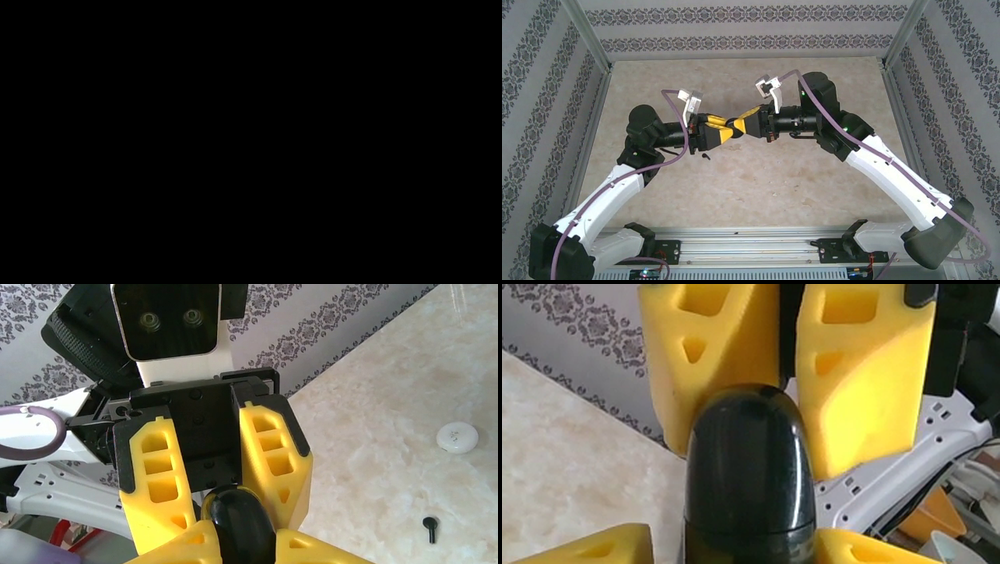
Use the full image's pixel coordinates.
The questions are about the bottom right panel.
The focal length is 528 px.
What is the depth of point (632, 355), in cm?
79.0
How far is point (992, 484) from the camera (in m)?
1.41
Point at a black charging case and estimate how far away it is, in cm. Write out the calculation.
Position in the image: (748, 463)
Opposite edges: (684, 529), (816, 529)
Size in the image = 816 - 684 = 132 px
True size ≈ 2.1 cm
Depth = focal length · true size / size in the image = 528 · 2.1 / 132 = 8.4 cm
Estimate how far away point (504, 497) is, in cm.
51.4
